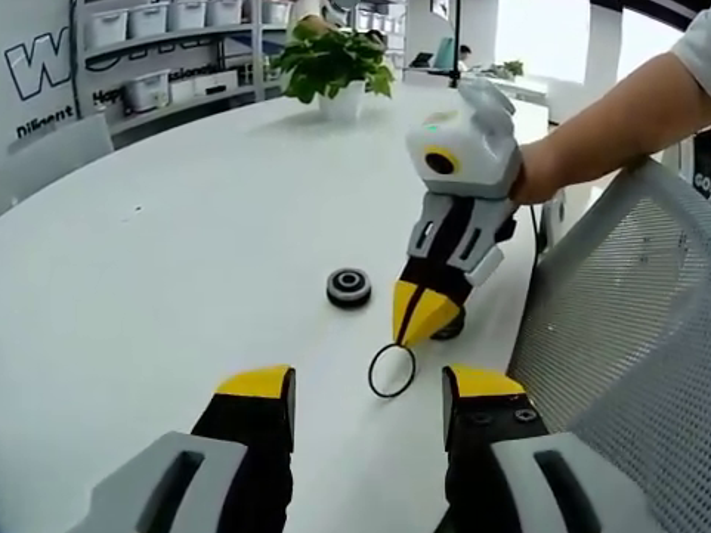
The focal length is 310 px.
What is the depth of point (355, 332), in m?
0.266
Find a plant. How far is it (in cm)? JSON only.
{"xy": [324, 62], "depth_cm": 78.4}
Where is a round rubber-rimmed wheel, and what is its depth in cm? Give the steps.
Position in the image: (348, 284)
Edges: (327, 288), (370, 288)
Span in pixels = 370 - 327 = 43 px
Real span ≈ 4.0 cm
Distance from the camera = focal length · real span / span in pixels = 310 · 4.0 / 43 = 28.8 cm
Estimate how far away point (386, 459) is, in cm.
16.9
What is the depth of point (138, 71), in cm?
176.5
